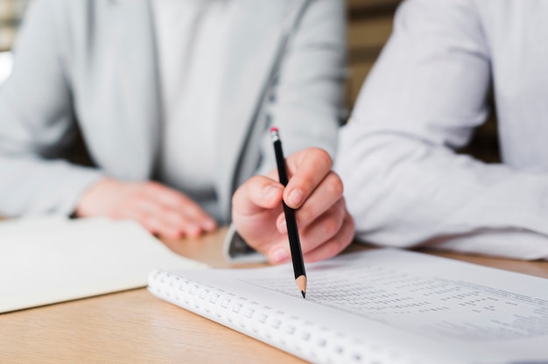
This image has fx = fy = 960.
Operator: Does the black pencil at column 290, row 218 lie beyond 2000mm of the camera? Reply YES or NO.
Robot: NO
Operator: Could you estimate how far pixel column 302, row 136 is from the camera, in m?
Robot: approximately 1.232m
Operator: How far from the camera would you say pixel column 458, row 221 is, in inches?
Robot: approximately 37.4in
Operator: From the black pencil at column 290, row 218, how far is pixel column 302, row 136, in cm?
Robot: approximately 39.7cm
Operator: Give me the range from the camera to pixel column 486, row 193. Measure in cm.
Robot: approximately 94.5cm
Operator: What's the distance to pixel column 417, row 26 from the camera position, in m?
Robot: approximately 1.115m
